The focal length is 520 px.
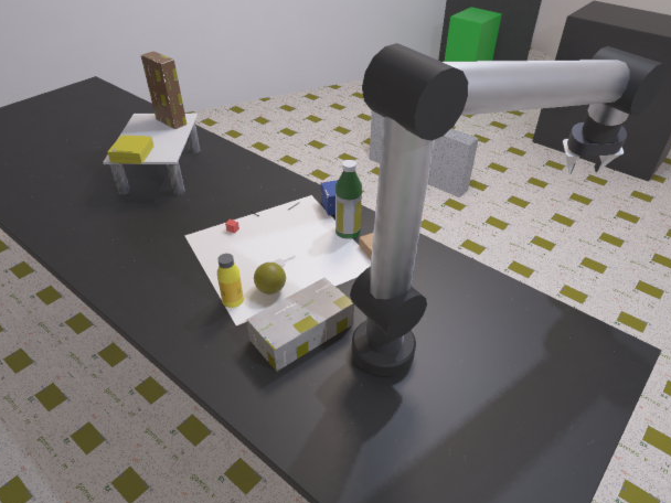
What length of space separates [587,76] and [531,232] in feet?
5.779

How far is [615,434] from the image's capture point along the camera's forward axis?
0.846 m

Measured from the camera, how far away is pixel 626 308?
6.828 ft

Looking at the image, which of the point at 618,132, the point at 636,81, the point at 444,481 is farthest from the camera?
the point at 618,132

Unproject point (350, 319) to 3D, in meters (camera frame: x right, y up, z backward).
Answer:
(0.029, -0.131, -1.005)

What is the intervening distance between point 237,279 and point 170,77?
2.062 ft

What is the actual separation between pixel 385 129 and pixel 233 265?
0.462 metres

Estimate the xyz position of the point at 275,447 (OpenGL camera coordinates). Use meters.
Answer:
(-0.096, -0.311, -0.827)

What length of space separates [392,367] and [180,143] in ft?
2.696

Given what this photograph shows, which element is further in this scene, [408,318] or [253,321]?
[253,321]

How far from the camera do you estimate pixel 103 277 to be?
112.2 centimetres

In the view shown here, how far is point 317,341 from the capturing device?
971mm

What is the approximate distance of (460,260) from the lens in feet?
3.828

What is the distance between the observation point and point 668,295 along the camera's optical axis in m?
2.138

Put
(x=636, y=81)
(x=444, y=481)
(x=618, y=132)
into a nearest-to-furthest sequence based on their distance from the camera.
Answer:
(x=444, y=481), (x=636, y=81), (x=618, y=132)

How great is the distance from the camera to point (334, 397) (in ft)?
2.942

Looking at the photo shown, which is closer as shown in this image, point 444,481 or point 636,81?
point 444,481

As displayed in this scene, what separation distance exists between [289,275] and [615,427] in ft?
2.190

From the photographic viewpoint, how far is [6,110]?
5.641ft

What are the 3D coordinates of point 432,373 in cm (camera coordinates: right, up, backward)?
(17.4, -22.0, -93.5)

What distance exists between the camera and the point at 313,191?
1373 millimetres

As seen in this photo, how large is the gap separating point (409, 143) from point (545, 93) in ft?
0.780
